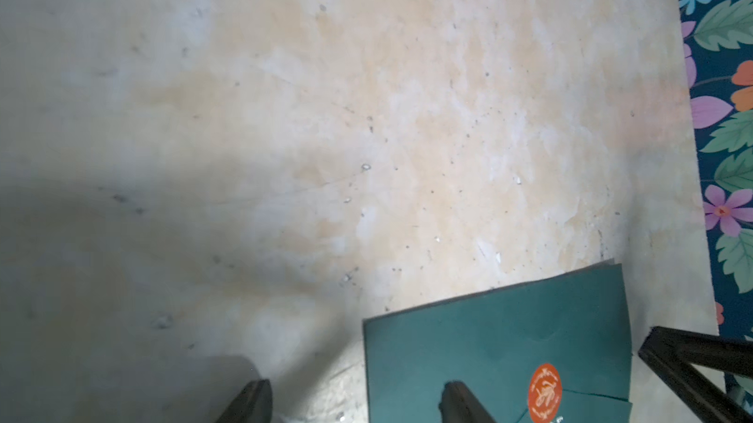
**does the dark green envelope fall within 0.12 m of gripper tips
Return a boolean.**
True

